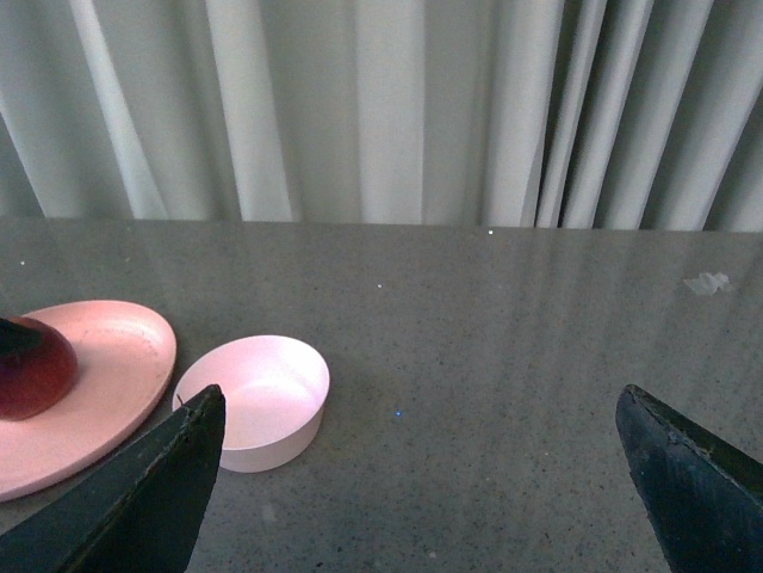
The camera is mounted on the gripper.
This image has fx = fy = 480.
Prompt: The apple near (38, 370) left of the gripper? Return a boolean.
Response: true

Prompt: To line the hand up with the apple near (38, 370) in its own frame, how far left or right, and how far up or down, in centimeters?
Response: Move the gripper 29.3 centimeters to the left and 18.2 centimeters down.

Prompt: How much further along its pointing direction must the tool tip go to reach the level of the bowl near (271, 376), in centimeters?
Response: Approx. 26.0 centimeters.

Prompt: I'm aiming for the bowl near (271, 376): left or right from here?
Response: The answer is left.

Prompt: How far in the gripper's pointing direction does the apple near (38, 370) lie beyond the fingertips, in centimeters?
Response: Still 22.8 centimeters.

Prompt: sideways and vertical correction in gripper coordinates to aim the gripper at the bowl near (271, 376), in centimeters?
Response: Aligning the claw with the bowl near (271, 376) in the gripper frame takes 11.0 centimeters to the left and 21.4 centimeters down.

